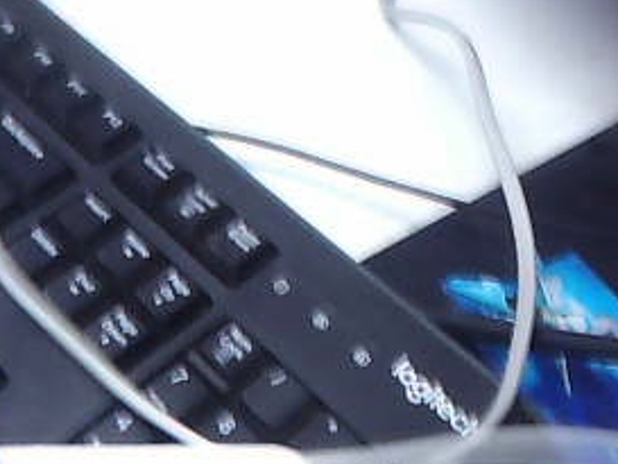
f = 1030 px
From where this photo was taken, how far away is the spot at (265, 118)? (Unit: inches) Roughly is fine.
15 inches.

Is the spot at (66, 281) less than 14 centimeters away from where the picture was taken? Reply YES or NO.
NO.

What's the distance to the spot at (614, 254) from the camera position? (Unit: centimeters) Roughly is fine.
34 centimeters.

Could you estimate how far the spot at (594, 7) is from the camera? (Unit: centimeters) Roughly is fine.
44 centimeters.

